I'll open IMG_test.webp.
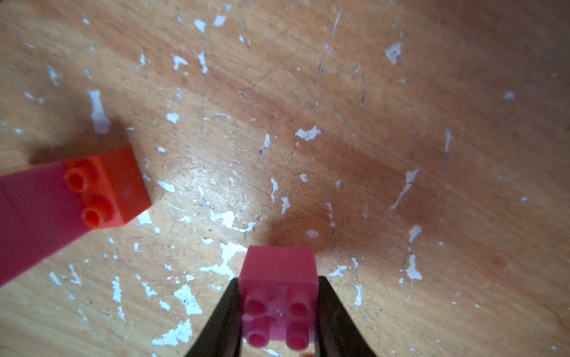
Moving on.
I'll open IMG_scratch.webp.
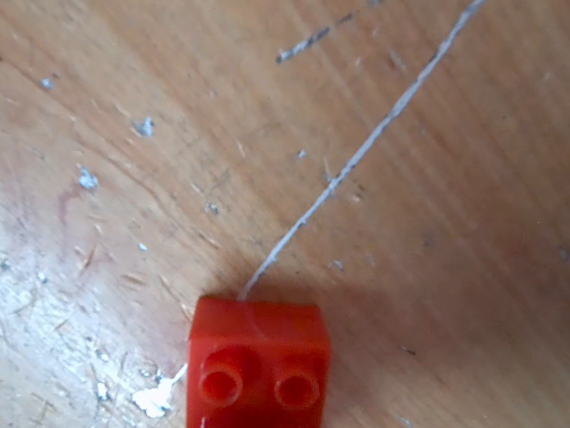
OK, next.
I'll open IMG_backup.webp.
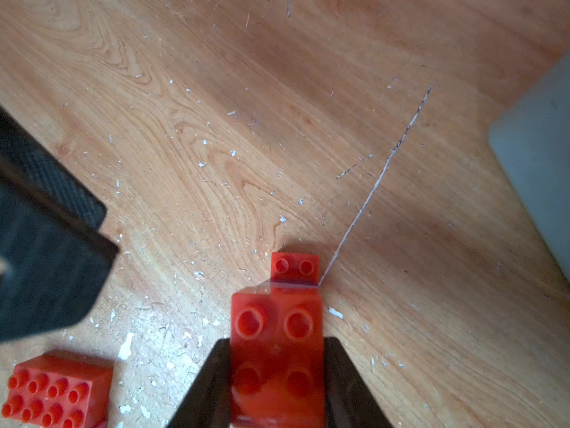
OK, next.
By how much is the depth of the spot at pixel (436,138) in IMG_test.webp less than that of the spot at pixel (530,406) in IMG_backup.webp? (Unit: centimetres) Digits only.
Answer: 7.4
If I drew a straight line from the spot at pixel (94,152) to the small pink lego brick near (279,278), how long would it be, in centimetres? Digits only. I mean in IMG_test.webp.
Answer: 11.3
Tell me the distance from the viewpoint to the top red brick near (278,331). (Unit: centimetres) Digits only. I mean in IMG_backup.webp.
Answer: 8.2
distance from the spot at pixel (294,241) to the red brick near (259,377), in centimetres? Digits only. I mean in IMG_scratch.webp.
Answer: 3.2
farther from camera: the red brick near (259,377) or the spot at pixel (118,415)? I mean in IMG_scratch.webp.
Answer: spot at pixel (118,415)
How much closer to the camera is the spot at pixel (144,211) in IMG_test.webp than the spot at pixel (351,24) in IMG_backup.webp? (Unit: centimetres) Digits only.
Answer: 9.5
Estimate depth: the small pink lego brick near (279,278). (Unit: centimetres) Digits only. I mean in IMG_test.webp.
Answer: 7.5
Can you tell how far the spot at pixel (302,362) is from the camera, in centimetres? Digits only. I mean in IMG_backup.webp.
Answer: 8.1
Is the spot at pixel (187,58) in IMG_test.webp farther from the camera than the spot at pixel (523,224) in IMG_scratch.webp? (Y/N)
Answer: N.
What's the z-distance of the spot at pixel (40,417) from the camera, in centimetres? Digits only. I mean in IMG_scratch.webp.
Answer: 11.4
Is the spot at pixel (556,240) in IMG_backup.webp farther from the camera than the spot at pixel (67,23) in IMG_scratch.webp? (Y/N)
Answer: Y.
